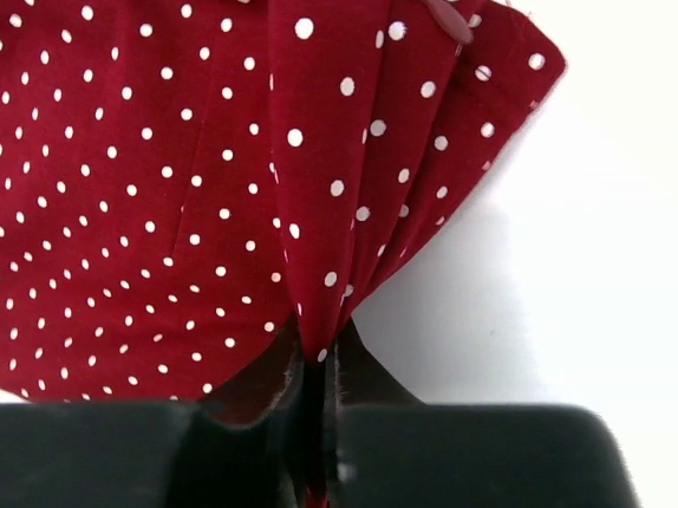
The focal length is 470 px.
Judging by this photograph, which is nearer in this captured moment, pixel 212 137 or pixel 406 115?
pixel 406 115

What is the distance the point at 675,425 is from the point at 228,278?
13.5 cm

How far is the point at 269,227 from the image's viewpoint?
0.488 ft

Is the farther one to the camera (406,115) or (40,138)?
(40,138)

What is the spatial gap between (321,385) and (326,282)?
34mm

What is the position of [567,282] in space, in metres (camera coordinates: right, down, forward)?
(0.062, 0.008, 0.125)

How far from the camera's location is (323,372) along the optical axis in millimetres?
95

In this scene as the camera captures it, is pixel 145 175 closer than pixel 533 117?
No

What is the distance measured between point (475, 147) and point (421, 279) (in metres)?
0.040

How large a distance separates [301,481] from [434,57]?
10.6 cm

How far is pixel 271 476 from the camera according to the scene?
0.052m

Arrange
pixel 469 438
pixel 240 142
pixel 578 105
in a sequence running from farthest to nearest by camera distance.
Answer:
pixel 240 142 → pixel 578 105 → pixel 469 438

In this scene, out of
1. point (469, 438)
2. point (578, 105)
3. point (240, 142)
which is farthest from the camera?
point (240, 142)

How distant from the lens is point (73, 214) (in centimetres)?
16.7

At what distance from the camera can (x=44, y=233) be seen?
0.570ft

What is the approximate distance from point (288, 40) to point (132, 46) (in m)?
0.061

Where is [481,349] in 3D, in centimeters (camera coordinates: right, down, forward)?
(4.2, 2.8, 13.7)

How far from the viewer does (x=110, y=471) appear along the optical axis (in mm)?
31

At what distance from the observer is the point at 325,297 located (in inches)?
4.82

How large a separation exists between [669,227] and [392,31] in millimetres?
86

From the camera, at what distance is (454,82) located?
12.7cm

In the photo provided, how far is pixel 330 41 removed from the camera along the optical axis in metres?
0.117

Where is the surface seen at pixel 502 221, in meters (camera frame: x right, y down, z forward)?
(0.045, -0.009, 0.128)
